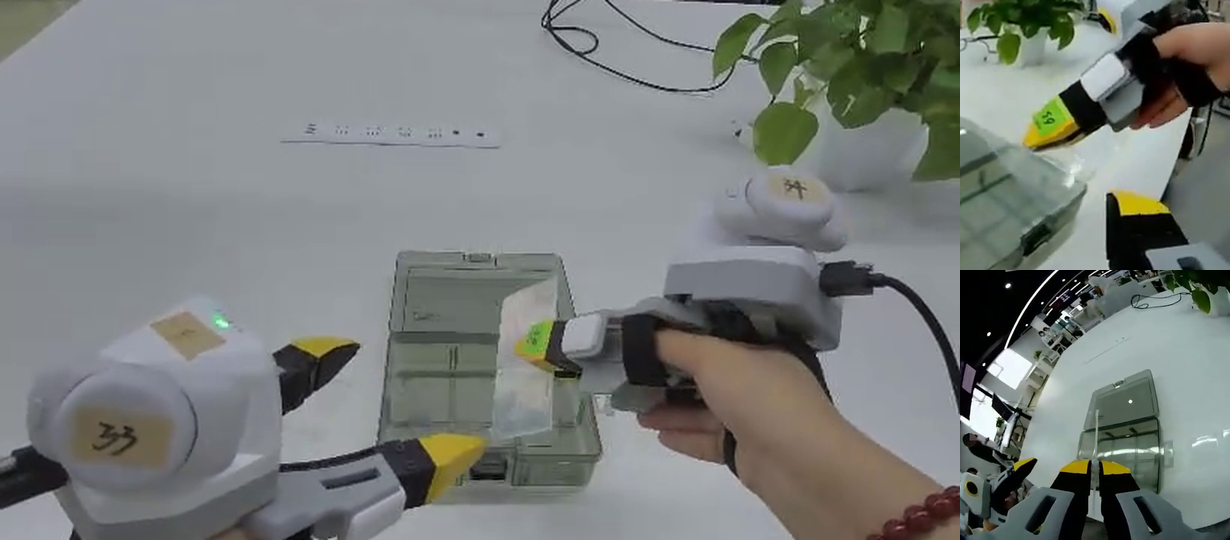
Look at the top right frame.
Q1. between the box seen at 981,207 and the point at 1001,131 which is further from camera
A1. The point at 1001,131

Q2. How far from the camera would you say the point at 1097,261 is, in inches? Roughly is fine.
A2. Approx. 9 inches

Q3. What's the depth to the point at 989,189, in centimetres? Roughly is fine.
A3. Approx. 28 centimetres

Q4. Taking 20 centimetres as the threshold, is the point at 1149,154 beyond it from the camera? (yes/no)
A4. Yes

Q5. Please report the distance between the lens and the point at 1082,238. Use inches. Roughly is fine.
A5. Approx. 10 inches

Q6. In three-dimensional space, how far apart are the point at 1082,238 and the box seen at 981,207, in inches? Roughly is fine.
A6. Approx. 5 inches

